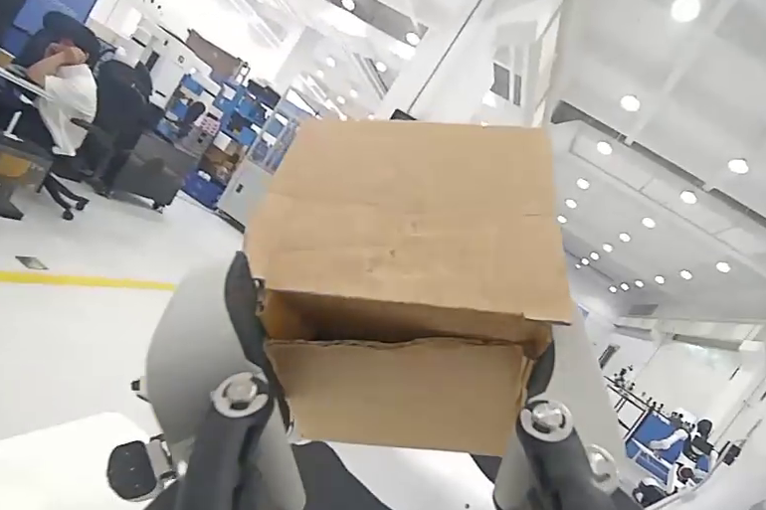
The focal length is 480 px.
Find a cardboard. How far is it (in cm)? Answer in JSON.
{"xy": [408, 261], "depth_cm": 11.3}
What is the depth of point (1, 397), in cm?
154.6
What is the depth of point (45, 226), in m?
2.92
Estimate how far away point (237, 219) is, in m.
6.46
